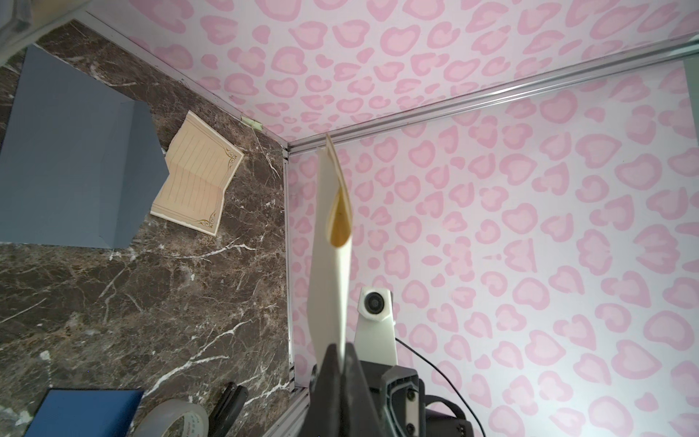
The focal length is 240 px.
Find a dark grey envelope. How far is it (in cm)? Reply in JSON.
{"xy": [83, 167], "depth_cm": 32.2}
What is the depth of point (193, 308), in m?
0.446
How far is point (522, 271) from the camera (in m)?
0.575
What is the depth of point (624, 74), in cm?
51.5
